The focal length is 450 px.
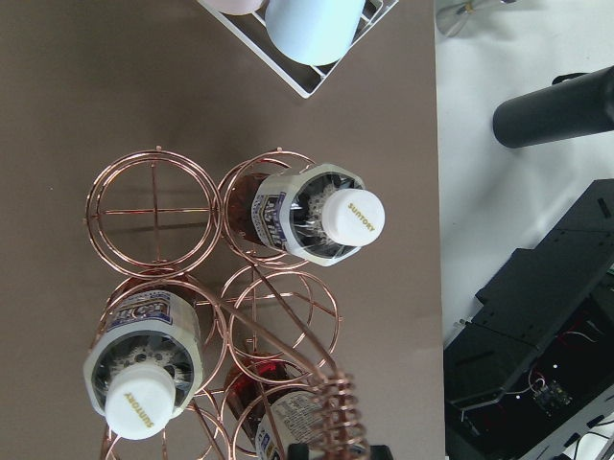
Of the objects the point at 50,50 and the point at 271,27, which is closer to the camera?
the point at 271,27

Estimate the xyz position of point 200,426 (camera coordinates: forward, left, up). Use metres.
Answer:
(0.449, 0.108, -0.196)

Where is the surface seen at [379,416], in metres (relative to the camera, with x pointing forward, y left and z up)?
(0.503, -0.081, -0.207)

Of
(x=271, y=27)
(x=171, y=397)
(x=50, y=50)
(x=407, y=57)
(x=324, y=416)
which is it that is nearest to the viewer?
(x=324, y=416)

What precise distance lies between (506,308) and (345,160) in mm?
301

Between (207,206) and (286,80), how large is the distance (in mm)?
150

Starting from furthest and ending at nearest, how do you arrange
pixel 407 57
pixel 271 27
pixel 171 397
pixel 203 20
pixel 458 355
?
pixel 458 355 > pixel 407 57 > pixel 203 20 > pixel 271 27 > pixel 171 397

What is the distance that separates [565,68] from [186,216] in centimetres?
60.3

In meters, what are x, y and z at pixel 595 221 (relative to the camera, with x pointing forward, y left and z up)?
(0.596, -0.385, 0.014)

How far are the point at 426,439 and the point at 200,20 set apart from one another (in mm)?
515

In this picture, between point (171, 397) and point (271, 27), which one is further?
point (271, 27)

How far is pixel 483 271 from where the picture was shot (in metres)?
0.65

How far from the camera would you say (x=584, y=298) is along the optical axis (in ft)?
1.71

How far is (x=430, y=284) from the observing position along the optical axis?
20.11 inches

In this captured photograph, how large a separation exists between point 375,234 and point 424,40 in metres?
0.33

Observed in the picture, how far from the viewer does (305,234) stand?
280 mm

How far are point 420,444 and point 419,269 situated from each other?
0.20m

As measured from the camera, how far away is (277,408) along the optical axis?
35.0cm

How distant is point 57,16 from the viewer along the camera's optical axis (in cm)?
39.3

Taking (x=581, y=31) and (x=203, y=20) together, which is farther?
(x=581, y=31)

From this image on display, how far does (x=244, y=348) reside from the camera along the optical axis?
1.490ft

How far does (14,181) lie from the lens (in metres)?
0.39

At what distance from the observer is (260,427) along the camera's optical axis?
1.145ft
